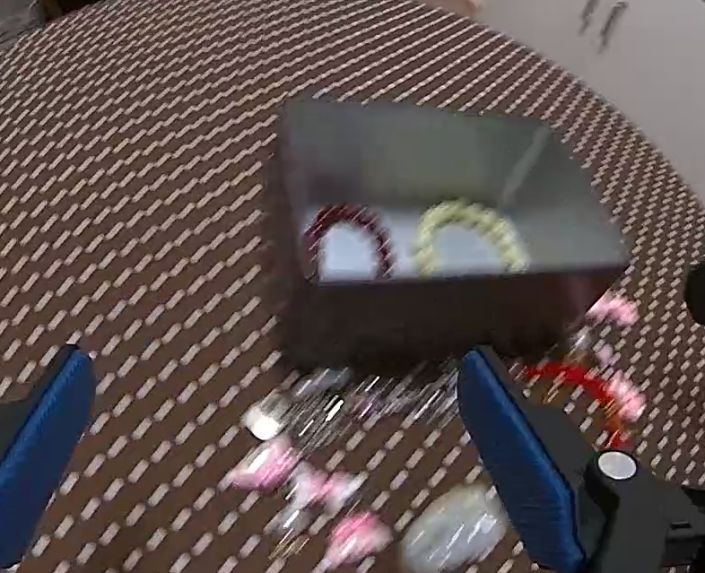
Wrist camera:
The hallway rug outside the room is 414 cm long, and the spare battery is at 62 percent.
(1) Of the two, the grey metal box @ (419, 306) and pixel (268, 24), which one is farther back?
Solution: Pixel (268, 24)
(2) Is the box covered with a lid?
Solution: No, it's open.
(3) What's the camera-distance offset of the dotted round table @ (114, 203) beyond the pale stone pendant @ (450, 530)?
Solution: 53 millimeters
(4) Say whether pixel (21, 369) is located less than 100 millimeters from the camera that shot this.
Solution: No
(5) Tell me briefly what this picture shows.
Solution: A gripper with blue pads is near an open box holding two beaded loops, with shiny trinkets scattered on the patterned surface around it.
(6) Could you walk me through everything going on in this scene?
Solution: An open dark grey box sits on a brown surface patterned with pale dashes, and it holds a dark red beaded loop and a pale yellow one. Pink and clear shiny pieces, a bright red band and a pale oval object lie around the box. The blue-padded fingers of a gripper reach in from the lower part of the view.
(7) distance from pixel (21, 369) to the dotted round table @ (114, 203)?
Solution: 96 millimeters
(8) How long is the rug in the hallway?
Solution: The hallway rug is 414 cm long.
